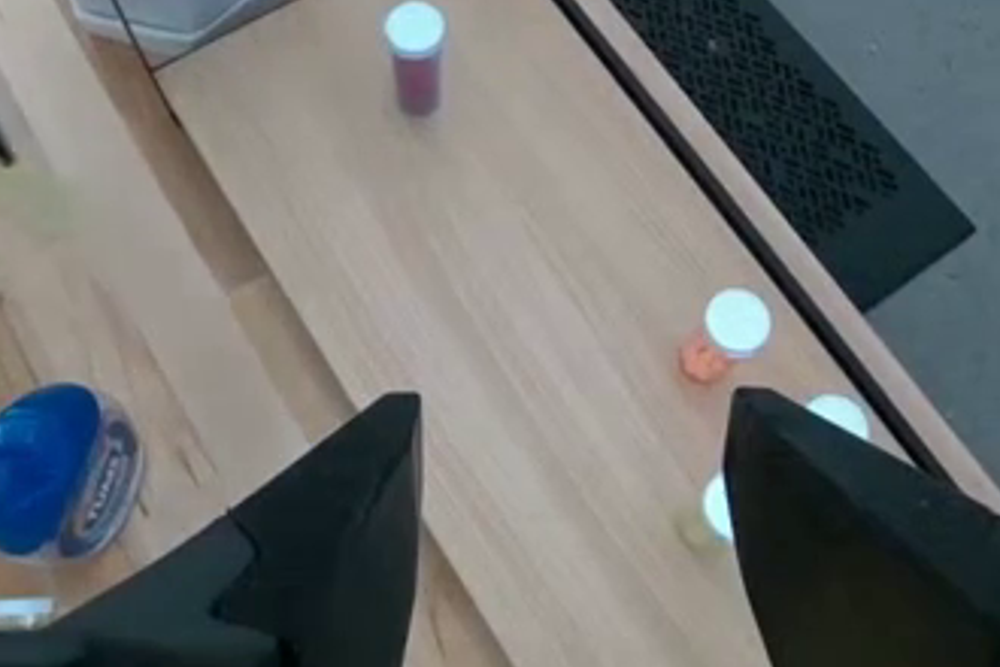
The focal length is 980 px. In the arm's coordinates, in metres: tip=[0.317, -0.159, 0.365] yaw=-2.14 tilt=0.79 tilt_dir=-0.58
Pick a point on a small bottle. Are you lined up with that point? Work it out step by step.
Small bottle: at (731, 338)
Going straight down, the gripper lands at: (496, 644)
Gap right in the picture ≈ 0.094 m
Gap up in the picture ≈ 0.113 m
Picture right, in the arm's axes = (cos(yaw), sin(yaw)) = (cos(-2.14), sin(-2.14)) = (-0.539, -0.842)
Picture up, in the arm's axes = (-sin(yaw), cos(yaw)) = (0.842, -0.539)
Move = gap right × picture right + gap up × picture up = 0.094 × (-0.539, -0.842) + 0.113 × (0.842, -0.539) = (0.044, -0.140) m
New position = tip + move = (0.317, -0.159) + (0.044, -0.140) = (0.361, -0.299) m
Length of the move = √(0.044² + (-0.140)²) = 0.147 m
Lined up (within 0.02 m)? 0.147 ≥ 0.02, so no
